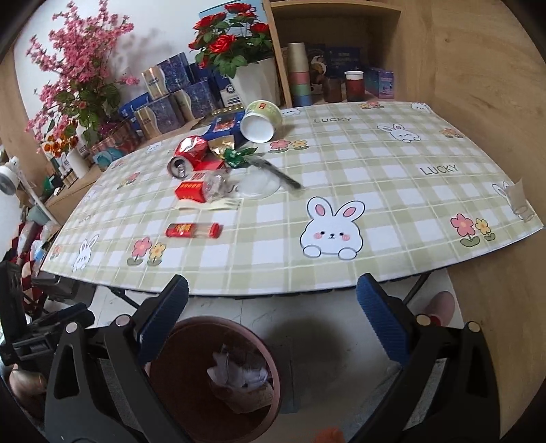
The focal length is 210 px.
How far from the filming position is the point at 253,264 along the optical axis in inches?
8.91

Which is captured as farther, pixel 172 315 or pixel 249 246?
pixel 249 246

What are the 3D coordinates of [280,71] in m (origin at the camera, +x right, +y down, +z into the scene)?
(0.021, -0.443, 0.521)

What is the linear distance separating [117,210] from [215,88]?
0.68 m

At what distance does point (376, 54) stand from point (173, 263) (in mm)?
997

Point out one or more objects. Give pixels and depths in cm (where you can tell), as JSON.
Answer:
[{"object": "clear plastic lid", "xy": [256, 184]}, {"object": "red carton", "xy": [191, 191], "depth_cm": 31.7}, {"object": "red wrapper", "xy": [192, 231], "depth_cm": 27.1}, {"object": "green checked tablecloth", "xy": [392, 191], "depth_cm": 26.0}, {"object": "tipped paper bowl", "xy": [261, 121], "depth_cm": 38.9}, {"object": "pale disposable fork", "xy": [218, 205], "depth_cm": 30.5}]

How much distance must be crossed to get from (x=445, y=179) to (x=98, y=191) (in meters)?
0.91

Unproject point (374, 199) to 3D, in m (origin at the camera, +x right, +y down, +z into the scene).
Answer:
(0.134, -0.026, 0.257)

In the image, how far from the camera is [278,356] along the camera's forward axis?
554mm

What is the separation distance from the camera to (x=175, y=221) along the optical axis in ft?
1.00

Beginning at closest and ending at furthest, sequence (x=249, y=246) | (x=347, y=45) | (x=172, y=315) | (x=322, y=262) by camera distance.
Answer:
(x=172, y=315) → (x=322, y=262) → (x=249, y=246) → (x=347, y=45)

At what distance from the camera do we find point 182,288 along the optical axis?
0.317 ft

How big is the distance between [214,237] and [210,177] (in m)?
0.11

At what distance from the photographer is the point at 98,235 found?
0.34 metres

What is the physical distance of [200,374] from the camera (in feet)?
1.30

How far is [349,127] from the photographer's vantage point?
0.42 meters

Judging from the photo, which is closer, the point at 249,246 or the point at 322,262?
the point at 322,262

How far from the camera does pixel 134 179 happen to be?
475 mm
